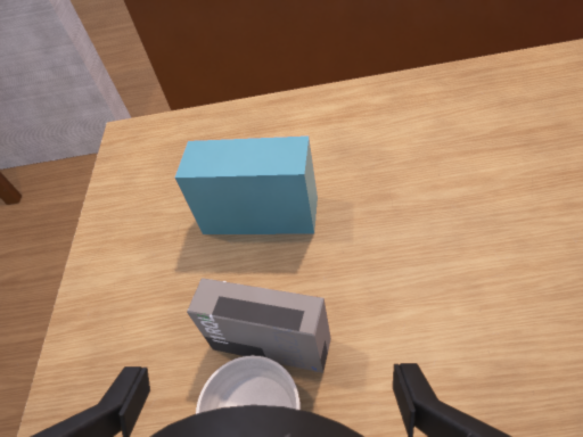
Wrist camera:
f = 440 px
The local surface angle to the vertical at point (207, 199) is 0 deg.
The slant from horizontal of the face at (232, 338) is 90 deg.
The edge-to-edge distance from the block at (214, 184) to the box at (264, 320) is 2.8 inches.
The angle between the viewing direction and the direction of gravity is 40 deg.
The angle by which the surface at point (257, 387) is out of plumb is 90 deg.
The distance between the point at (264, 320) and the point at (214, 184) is 4.2 inches.
